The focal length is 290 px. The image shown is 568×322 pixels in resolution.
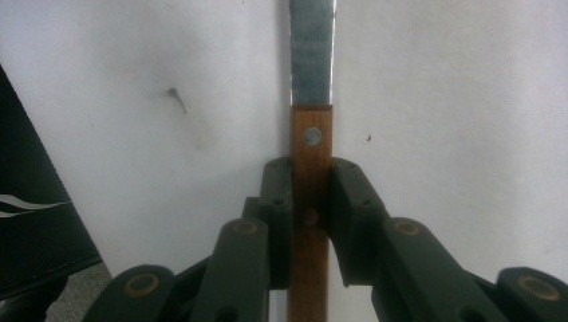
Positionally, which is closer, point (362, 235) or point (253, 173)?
point (362, 235)

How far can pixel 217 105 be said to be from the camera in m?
0.101

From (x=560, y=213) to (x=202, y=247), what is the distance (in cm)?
15.8

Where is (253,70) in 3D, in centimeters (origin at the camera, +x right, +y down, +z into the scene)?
(-1.0, -3.1, 10.0)

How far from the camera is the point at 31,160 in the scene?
0.605ft

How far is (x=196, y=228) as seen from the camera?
11.0 centimetres

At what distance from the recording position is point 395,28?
10.2 centimetres

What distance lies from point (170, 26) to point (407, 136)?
0.305ft

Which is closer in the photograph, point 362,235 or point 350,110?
point 362,235

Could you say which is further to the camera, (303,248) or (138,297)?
(303,248)

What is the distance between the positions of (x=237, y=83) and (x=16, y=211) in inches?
9.78

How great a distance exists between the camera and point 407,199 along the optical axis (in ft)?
0.391

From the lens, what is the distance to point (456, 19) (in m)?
0.104

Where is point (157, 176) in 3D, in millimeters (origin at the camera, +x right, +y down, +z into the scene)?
(-45, 5, 104)

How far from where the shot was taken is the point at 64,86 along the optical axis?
0.093 m

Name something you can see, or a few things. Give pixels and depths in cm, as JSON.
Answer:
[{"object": "knife", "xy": [311, 54], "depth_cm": 8.6}]

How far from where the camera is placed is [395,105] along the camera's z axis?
109mm

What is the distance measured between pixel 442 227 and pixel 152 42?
13.3 cm
